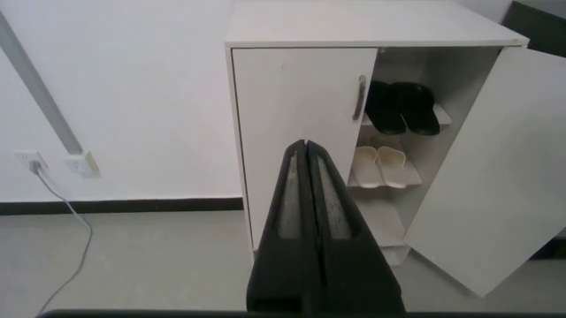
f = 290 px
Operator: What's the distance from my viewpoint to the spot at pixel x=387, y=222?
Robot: That's 34.6 inches.
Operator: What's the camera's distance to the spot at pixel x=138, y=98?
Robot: Maybe 29.5 inches.
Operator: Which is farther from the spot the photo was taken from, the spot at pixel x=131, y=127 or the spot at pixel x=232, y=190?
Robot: The spot at pixel x=232, y=190, it's more distant.
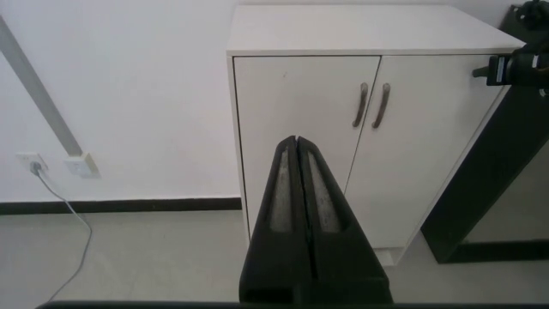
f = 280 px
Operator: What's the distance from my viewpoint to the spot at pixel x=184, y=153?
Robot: That's 33.8 inches.
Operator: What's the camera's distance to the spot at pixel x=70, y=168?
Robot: Maybe 33.9 inches.
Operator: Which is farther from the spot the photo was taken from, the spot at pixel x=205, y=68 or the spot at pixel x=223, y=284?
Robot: The spot at pixel x=223, y=284, it's more distant.
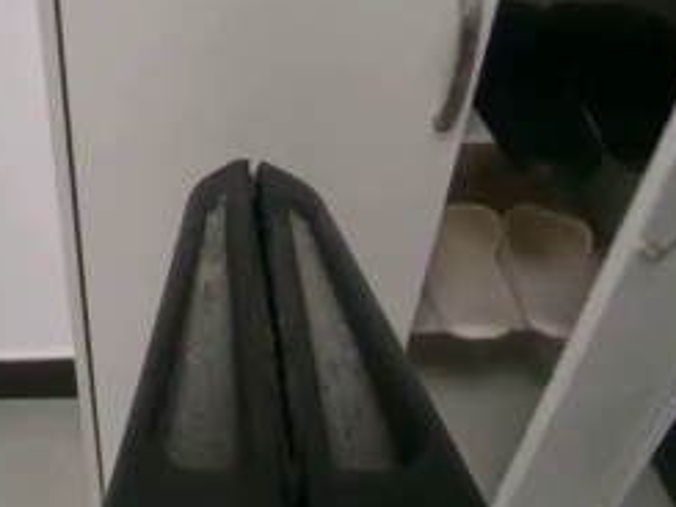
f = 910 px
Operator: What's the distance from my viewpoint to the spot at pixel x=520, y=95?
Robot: That's 25.0 inches.
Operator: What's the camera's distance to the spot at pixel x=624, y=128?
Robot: Maybe 24.7 inches.
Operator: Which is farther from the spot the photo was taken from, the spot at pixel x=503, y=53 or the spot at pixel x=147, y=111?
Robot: The spot at pixel x=503, y=53, it's more distant.
